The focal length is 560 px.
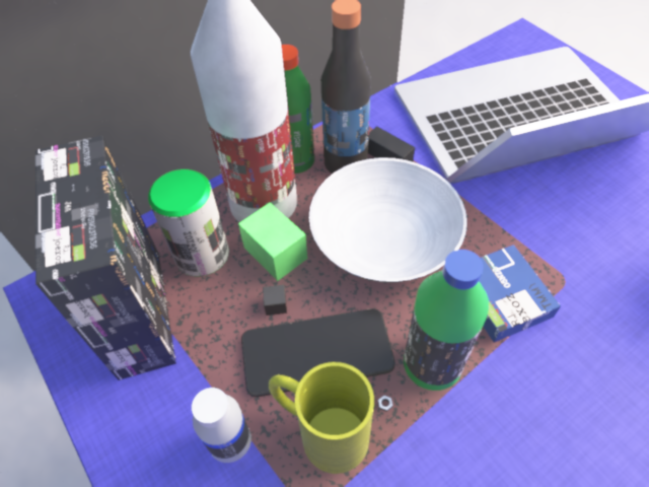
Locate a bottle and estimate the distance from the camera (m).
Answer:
(446,322), 0.465 m

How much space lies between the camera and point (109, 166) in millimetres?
515

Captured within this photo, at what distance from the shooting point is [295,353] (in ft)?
1.952

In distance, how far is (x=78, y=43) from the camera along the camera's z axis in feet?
2.751

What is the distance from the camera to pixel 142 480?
53.3cm

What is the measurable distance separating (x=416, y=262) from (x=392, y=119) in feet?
0.851

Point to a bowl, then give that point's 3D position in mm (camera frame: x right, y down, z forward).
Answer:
(387, 219), at (80, -30, 703)

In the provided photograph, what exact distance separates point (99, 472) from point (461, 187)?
536 millimetres

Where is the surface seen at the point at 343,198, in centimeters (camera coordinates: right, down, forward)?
(2.4, -5.7, 70.3)

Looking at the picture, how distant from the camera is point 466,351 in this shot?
51.0 cm

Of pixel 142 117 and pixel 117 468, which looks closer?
pixel 117 468

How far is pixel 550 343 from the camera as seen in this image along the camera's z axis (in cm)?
60.4

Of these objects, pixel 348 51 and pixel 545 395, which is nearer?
pixel 545 395

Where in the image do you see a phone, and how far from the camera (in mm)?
(315, 347), 598 mm

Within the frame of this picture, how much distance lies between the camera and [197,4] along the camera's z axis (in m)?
0.914

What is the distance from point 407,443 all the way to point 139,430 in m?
0.269

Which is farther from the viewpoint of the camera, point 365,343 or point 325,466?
point 365,343

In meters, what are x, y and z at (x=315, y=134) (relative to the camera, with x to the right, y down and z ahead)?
(-0.012, -0.157, 0.803)

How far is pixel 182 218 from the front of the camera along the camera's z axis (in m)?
0.572

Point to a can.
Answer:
[189, 221]

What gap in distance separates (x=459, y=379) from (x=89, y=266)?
0.378m
